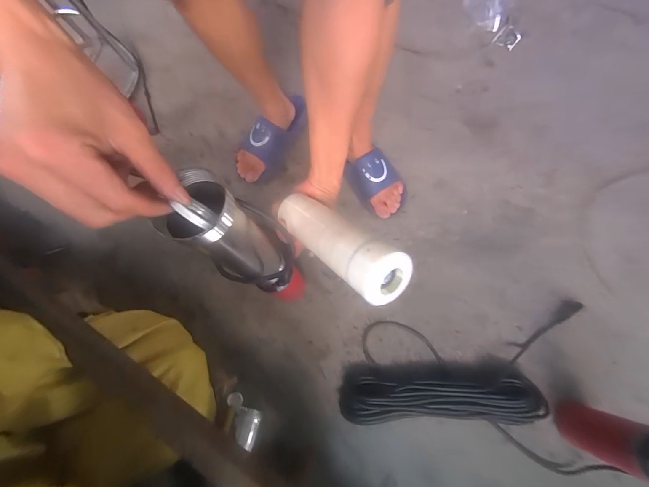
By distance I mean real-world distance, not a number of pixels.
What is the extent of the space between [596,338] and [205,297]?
0.88 metres

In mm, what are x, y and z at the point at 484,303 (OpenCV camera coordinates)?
(367, 139, 659)

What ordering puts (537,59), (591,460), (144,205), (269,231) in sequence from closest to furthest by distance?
(144,205) < (269,231) < (591,460) < (537,59)

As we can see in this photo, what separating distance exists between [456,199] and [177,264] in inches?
28.30

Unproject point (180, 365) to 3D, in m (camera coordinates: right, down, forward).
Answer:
(-0.285, 0.242, 0.567)

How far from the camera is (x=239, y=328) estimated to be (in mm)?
651

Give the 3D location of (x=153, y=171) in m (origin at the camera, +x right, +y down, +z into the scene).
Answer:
(-0.130, -0.054, 0.217)

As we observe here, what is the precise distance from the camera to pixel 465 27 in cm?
89.8

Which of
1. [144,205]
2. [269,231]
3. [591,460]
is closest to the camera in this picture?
[144,205]

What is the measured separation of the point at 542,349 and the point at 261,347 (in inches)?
23.87

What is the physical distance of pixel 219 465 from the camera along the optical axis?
41.4 cm

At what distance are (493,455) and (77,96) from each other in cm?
82.7

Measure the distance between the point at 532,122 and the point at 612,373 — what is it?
2.041 feet

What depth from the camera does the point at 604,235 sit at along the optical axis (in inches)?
26.59

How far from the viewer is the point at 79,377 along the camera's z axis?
0.49m

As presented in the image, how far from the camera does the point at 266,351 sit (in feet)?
2.08

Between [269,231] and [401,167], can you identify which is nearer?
[269,231]

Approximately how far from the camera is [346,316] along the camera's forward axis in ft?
2.19

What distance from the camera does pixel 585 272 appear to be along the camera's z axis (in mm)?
671

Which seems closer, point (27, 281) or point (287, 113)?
point (27, 281)

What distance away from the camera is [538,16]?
34.16 inches

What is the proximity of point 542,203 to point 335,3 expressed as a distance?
2.216ft

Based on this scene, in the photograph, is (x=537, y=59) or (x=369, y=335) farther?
(x=537, y=59)
